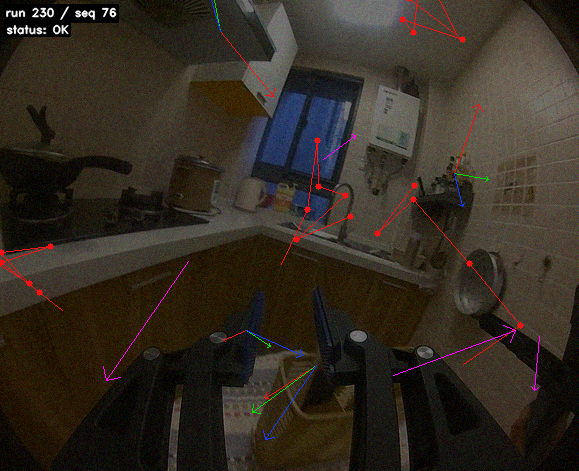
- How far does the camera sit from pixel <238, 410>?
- Around 22.8 centimetres.
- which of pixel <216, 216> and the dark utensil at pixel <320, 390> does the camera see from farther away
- Looks like pixel <216, 216>.
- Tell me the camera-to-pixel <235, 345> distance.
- About 7.6 centimetres from the camera.
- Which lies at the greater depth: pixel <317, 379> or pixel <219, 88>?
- Pixel <219, 88>, by depth.
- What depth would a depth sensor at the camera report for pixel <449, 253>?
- I'd say 97.7 centimetres.
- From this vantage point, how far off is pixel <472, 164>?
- Close to 86.1 centimetres.
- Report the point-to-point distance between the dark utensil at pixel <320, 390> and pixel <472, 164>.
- 131.8 centimetres
